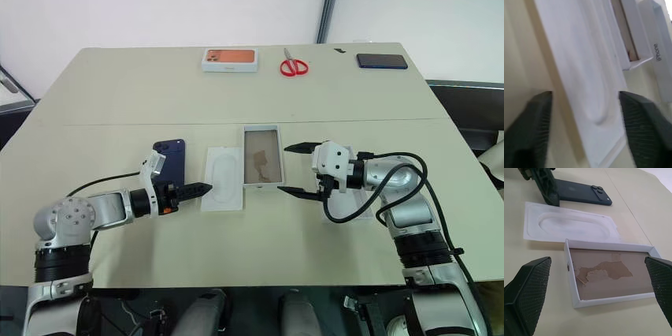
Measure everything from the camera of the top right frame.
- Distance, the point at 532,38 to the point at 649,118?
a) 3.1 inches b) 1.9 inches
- a) 3.1 inches
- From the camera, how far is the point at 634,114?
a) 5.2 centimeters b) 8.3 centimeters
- b) 8.3 centimeters
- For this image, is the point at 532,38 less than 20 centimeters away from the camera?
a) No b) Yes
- b) Yes
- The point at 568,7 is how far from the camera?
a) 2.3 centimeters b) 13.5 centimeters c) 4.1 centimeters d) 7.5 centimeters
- b) 13.5 centimeters
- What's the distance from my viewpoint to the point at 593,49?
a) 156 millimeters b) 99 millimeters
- a) 156 millimeters
